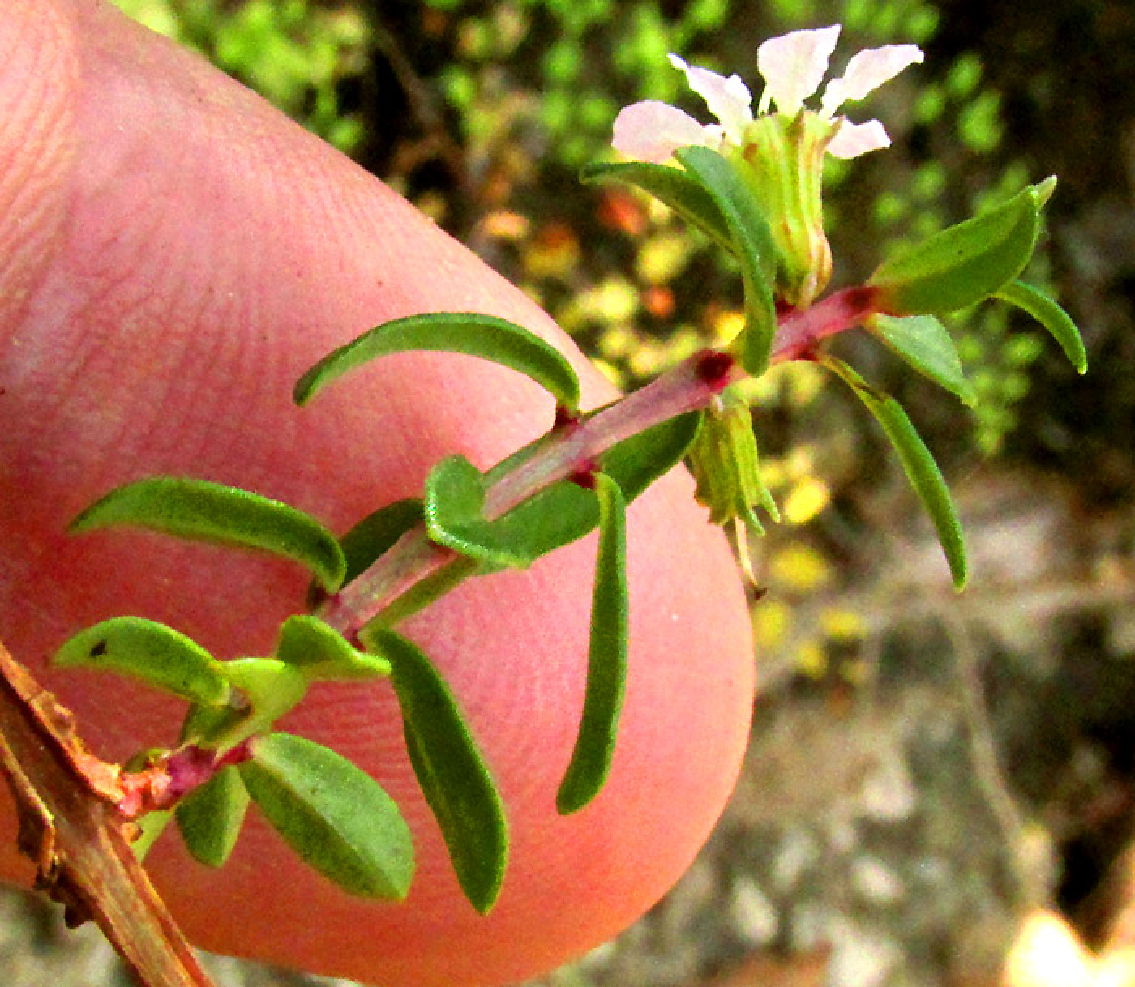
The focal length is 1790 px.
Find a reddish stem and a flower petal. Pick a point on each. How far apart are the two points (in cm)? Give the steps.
Reddish stem: at (586, 448), depth ≈ 4.2 cm
Flower petal: at (868, 73), depth ≈ 3.9 cm
Difference in the image plane ≈ 1.0 cm
Depth difference = 4.2 − 3.9 = 0.3 cm
Straight-line distance = √(difference in the image plane² + depth difference²) = √(1.0² + 0.3²) = 1.0 cm
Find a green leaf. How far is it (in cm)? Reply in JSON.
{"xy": [602, 655], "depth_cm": 4.1}
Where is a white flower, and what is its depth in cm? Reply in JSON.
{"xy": [782, 93], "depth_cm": 4.1}
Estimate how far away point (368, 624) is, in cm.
4.2
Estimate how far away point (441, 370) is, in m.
0.05
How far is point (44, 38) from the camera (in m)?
0.05
